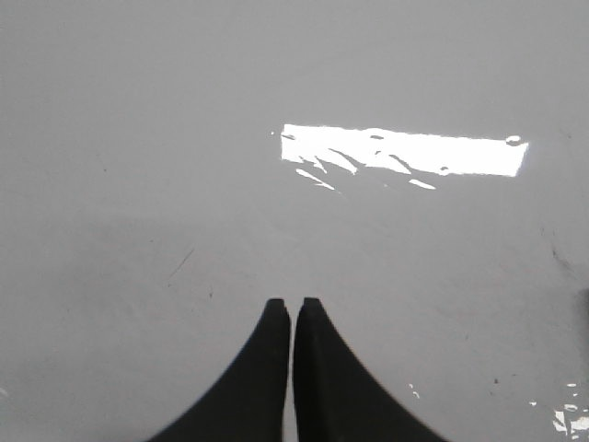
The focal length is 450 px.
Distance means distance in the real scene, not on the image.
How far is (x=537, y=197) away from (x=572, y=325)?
0.069 meters

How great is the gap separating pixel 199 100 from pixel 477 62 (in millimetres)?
166

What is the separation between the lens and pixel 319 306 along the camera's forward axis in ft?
0.351

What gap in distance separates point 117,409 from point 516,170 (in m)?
0.238

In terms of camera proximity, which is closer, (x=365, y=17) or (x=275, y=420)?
(x=275, y=420)

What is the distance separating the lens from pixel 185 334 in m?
0.220

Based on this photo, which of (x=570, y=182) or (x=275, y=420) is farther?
(x=570, y=182)

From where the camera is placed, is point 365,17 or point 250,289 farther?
point 365,17

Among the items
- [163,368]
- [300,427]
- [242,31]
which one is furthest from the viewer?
[242,31]

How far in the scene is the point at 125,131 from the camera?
241 millimetres

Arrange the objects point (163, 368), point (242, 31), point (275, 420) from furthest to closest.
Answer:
point (242, 31)
point (163, 368)
point (275, 420)

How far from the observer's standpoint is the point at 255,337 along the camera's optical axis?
0.092 m

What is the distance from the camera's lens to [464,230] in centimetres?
24.6

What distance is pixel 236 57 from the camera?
256 millimetres

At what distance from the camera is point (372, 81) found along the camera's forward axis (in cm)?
26.4

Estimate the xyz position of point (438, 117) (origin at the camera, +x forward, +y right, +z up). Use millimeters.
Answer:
(264, 84, 48)

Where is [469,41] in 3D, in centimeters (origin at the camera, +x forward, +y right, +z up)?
(27.1, 10.4, 9.5)

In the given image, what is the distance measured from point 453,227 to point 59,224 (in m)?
0.204

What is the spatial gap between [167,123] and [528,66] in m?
0.215

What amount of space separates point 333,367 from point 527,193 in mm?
214

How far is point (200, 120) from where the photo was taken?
24.8 centimetres

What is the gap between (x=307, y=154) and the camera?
0.247 m

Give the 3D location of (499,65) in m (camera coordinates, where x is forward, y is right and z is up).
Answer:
(0.273, 0.122, 0.081)
